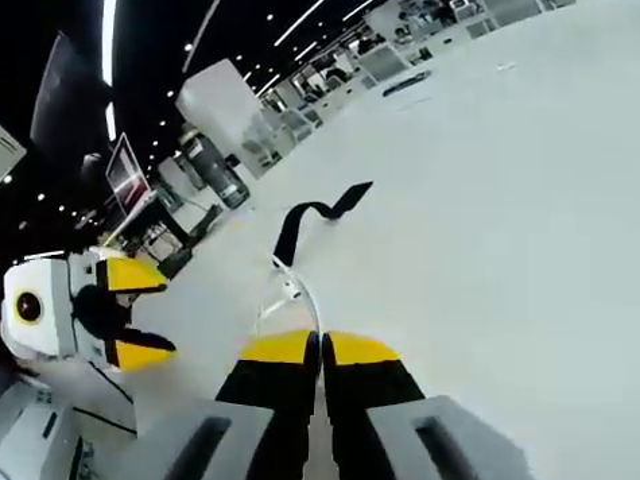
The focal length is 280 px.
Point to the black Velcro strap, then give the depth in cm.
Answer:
(290, 231), 24.2 cm

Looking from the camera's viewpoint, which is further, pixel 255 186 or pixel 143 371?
pixel 255 186

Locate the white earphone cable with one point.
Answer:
(289, 290)

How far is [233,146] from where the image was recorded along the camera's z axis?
4.331m

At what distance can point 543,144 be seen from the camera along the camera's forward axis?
0.493ft

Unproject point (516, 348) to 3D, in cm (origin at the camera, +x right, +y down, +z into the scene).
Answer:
(7.4, 4.4, 8.4)

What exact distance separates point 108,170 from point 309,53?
509.4cm

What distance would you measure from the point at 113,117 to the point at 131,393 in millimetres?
4873

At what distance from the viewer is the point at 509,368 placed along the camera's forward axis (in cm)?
8.0

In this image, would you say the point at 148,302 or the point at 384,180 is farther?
the point at 148,302

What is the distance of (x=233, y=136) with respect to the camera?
4230 millimetres

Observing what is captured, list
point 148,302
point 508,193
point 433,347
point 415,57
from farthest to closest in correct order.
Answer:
point 415,57 > point 148,302 > point 508,193 > point 433,347

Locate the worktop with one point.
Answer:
(563,186)

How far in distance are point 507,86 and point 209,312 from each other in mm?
437

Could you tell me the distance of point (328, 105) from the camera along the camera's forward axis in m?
2.917

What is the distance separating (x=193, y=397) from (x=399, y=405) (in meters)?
0.172

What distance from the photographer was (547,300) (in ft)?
0.287

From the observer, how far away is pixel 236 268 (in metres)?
0.331

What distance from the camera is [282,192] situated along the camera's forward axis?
0.493m

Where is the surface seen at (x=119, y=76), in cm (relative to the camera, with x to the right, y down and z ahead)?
(-265.6, -205.3, 256.9)
